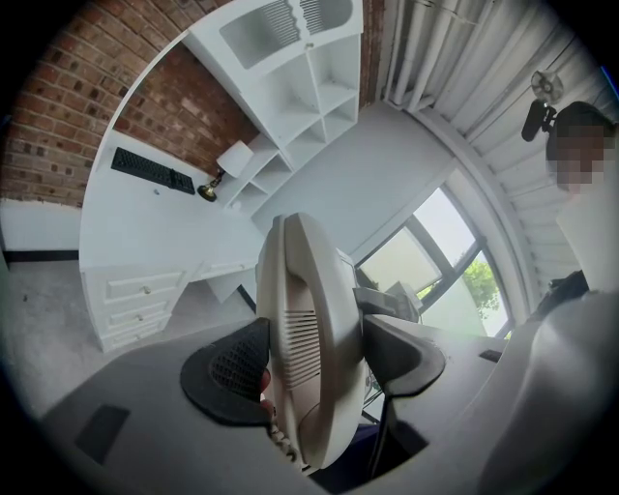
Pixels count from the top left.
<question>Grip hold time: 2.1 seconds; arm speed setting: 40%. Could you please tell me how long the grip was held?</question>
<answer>2.1 seconds.</answer>
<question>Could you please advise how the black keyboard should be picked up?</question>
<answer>Please grip it gently by its edges and keep it level, so that no keys are pressed.</answer>
<question>Tell me whether the surface at column 386, row 205 is closer to the camera than the telephone at pixel column 310, row 358.</question>
<answer>no</answer>
<question>Give an estimate of the distance between the surface at column 337, row 161 and the surface at column 372, row 348. Measure in cm.</question>
<answer>146.6</answer>
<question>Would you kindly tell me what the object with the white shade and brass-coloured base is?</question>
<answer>It is a small desk lamp.</answer>
<question>Give the 3D distance separating the surface at column 361, row 234 and the telephone at pixel column 310, row 358. Measure in cm.</question>
<answer>123.7</answer>
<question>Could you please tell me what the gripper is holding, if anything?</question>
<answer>A beige telephone with a coiled cord.</answer>
